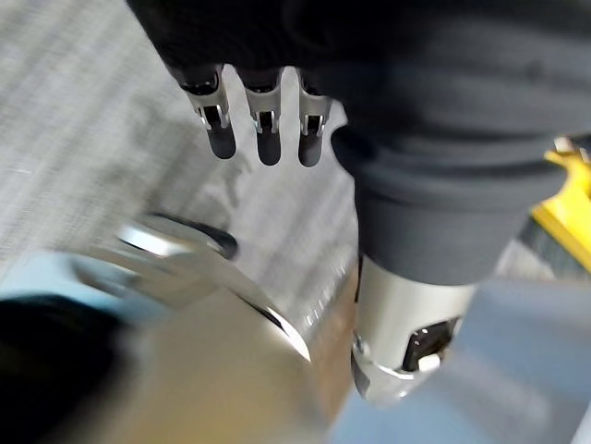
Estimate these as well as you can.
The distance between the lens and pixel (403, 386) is 11 cm.
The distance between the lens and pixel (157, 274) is 17 cm.
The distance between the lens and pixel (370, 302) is 9 cm.
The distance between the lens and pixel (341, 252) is 60 cm.
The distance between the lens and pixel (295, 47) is 6 cm.
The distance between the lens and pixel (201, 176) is 51 cm.
